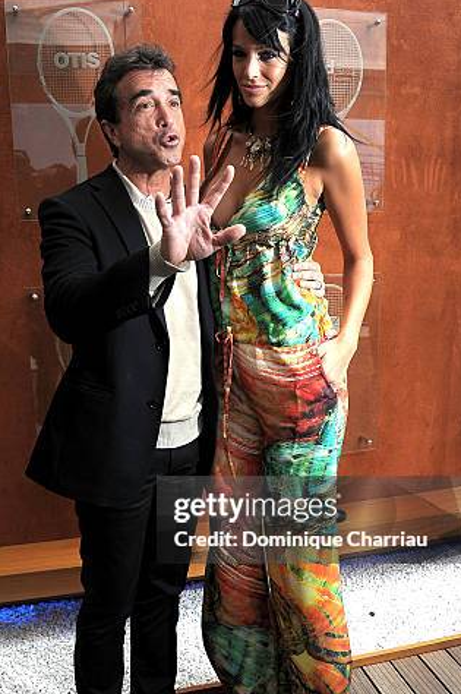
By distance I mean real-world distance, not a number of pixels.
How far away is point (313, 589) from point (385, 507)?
1.38m

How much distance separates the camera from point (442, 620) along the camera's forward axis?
9.24 ft

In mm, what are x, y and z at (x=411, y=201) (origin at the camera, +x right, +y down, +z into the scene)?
(697, -559, 3127)

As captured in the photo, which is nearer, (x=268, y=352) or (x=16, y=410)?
(x=268, y=352)

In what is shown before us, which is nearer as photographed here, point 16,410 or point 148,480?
point 148,480

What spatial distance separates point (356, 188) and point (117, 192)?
0.55 metres

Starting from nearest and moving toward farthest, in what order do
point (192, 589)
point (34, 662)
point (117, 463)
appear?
point (117, 463)
point (34, 662)
point (192, 589)

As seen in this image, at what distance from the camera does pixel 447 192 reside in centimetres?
317

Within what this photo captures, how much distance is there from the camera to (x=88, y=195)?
71.7 inches

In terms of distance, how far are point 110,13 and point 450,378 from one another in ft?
6.24

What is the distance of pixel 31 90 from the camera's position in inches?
101

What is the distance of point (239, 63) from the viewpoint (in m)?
1.81

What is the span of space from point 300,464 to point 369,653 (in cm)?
102

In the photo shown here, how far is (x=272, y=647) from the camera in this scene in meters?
2.06

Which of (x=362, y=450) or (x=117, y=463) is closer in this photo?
(x=117, y=463)

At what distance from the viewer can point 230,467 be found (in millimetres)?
1996

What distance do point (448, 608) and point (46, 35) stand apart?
93.3 inches

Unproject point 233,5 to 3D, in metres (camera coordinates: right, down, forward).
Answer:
(0.01, -0.76, 1.83)

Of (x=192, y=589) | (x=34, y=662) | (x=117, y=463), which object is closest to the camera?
(x=117, y=463)

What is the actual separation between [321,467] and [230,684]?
66 centimetres

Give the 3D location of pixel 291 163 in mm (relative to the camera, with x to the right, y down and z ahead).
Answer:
(137, -408, 1811)

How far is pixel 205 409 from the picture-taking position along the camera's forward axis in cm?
199

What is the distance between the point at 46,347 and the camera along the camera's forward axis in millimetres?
2750
